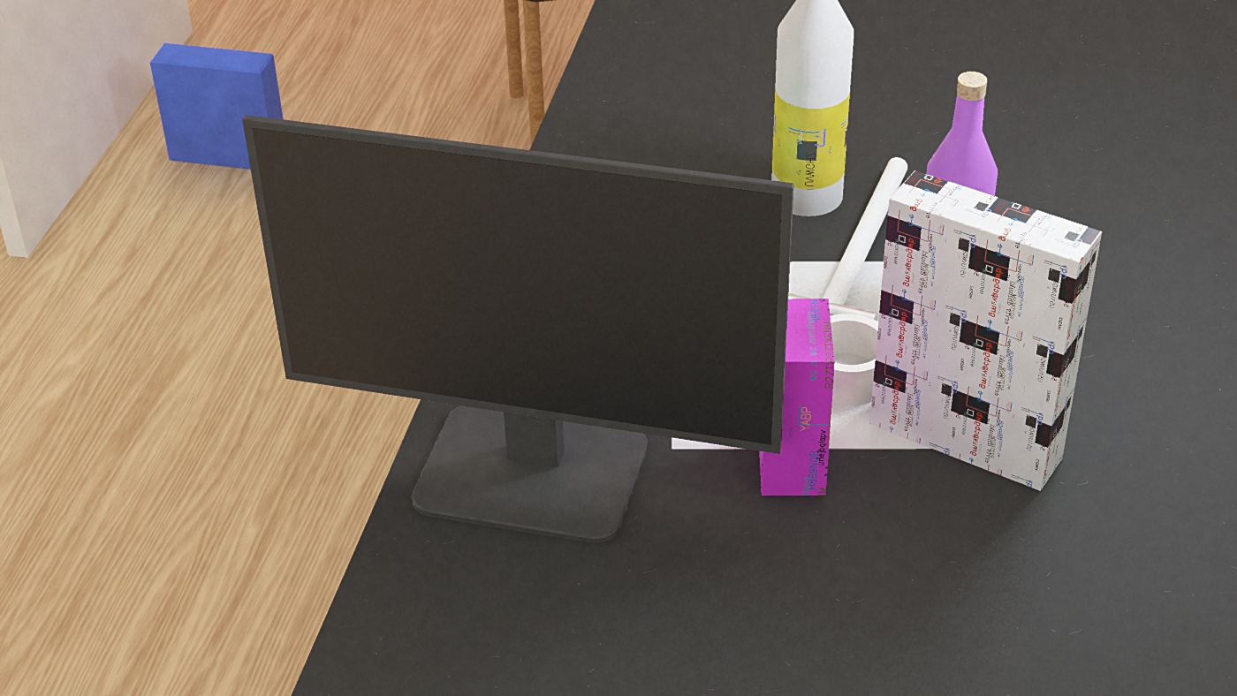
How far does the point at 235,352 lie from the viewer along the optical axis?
3282 mm

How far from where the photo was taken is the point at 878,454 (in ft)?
6.746

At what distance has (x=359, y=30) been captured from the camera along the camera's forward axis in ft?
13.381

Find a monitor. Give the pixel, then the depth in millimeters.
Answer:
[527,308], 1892 millimeters

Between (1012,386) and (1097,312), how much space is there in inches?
13.04

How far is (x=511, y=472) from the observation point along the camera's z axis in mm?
2030

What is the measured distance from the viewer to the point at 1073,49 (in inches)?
104.88

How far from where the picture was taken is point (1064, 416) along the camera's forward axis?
1.984 m

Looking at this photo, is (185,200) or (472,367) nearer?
(472,367)

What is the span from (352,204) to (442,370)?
208mm

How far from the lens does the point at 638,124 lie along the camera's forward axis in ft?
8.341

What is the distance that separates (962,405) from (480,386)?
492mm

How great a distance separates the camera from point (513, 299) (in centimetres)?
188.9

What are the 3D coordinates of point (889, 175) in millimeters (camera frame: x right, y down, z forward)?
(332, -212, 2399)

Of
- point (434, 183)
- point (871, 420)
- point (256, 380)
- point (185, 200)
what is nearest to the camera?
point (434, 183)

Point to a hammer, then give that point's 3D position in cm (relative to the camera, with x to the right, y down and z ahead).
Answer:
[862,243], at (28.7, -12.3, 229.6)

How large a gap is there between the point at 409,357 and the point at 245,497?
1.127 meters

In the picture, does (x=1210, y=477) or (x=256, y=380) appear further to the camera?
(x=256, y=380)

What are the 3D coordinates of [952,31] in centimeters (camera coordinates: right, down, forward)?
(46.1, -43.8, 270.7)
